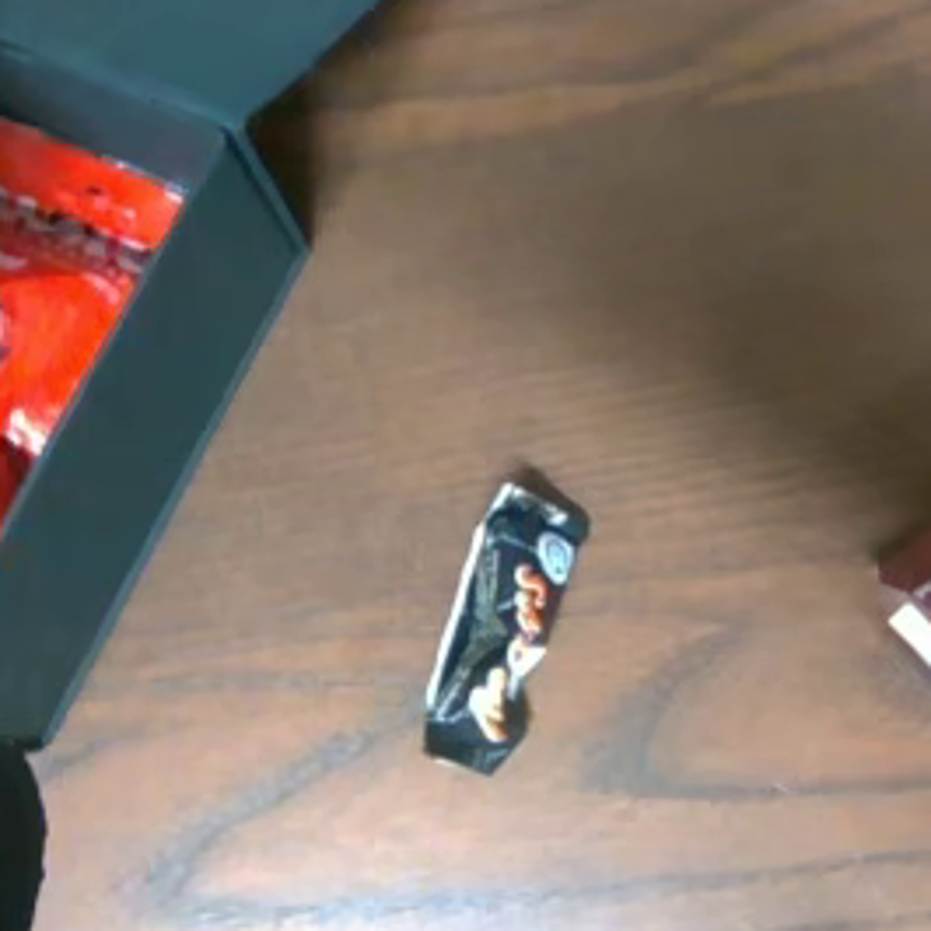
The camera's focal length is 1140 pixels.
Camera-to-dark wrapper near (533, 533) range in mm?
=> About 340 mm.
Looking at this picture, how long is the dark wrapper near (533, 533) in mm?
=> About 81 mm.
